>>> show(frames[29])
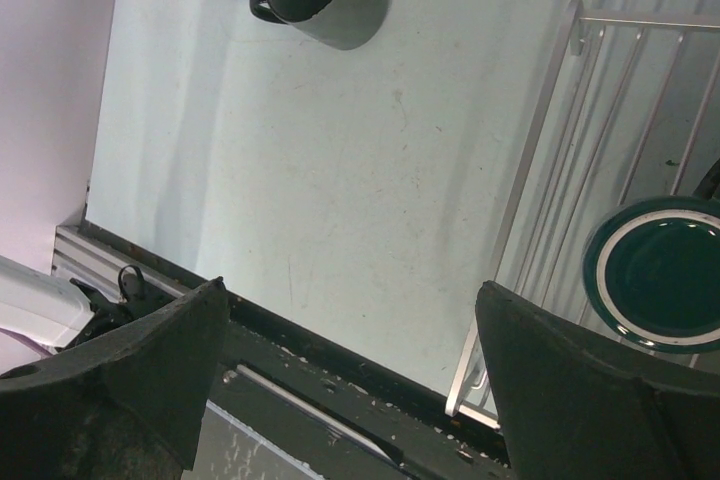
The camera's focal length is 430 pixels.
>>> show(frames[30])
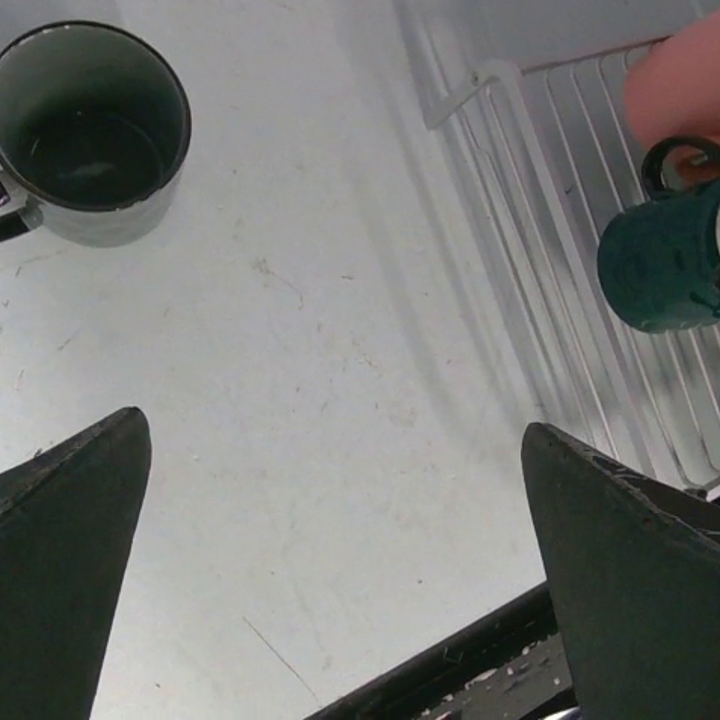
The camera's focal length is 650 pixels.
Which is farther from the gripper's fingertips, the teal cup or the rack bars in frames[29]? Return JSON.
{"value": "rack bars"}
